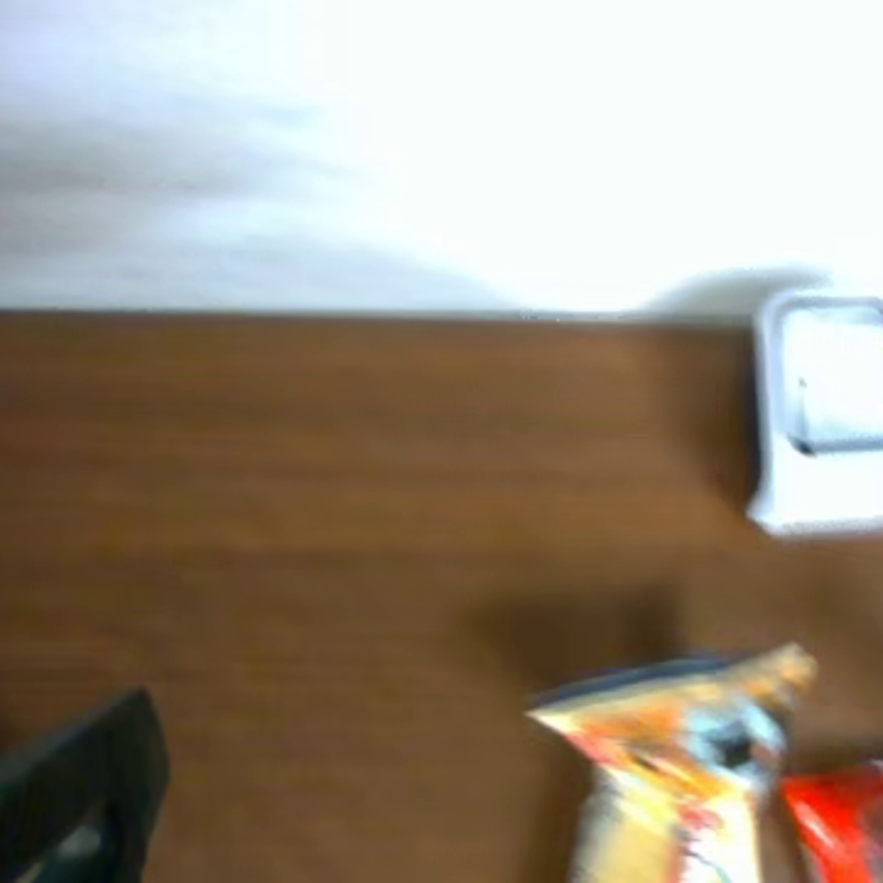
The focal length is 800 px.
| remaining gripper advance to the yellow wet-wipe pack seen at 675,724 | 8.0 inches |
| sideways move to the yellow wet-wipe pack seen at 675,724 | 2.1 inches right |
